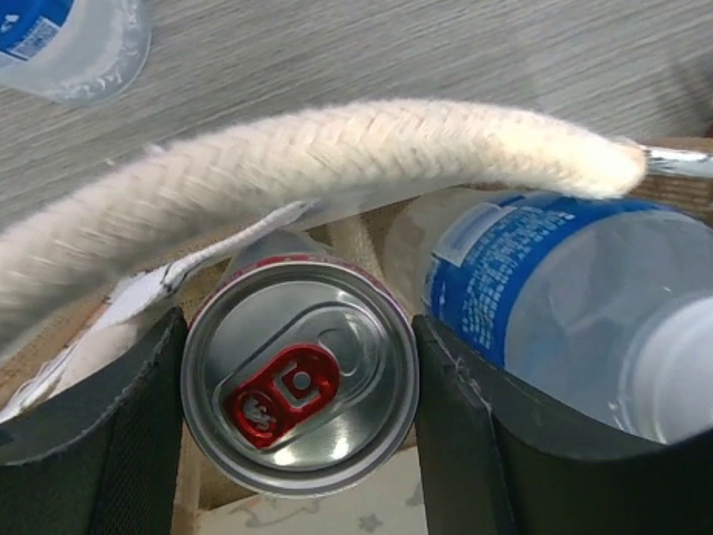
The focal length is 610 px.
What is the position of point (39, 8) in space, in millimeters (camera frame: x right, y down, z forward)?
(-82, -67, 151)

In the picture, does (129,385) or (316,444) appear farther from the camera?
(316,444)

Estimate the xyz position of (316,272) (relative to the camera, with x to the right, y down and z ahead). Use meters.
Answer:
(-0.009, 0.001, 0.132)

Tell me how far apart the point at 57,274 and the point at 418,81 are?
21.9 cm

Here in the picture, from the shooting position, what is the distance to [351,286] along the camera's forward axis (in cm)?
13.3

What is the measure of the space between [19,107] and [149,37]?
0.066 m

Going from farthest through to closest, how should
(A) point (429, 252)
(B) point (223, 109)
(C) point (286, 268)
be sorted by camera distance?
1. (B) point (223, 109)
2. (A) point (429, 252)
3. (C) point (286, 268)

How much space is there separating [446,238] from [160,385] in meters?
0.098

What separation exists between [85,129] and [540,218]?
0.210m

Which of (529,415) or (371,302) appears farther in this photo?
(371,302)

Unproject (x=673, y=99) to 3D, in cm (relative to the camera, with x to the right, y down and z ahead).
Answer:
(14.8, -7.8, 28.8)

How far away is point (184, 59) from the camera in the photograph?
26.2 centimetres

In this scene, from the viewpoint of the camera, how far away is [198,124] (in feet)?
0.875

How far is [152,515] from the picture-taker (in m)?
0.102

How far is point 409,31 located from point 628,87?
0.106m

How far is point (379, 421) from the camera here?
13.4 cm

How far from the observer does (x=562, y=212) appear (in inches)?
5.24

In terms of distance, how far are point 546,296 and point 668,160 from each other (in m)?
0.041

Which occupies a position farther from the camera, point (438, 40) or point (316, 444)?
point (438, 40)

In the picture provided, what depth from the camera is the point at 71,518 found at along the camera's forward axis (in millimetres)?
67

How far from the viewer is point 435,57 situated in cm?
27.3

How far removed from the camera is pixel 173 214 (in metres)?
0.086

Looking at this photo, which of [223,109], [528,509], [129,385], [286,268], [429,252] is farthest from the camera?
[223,109]
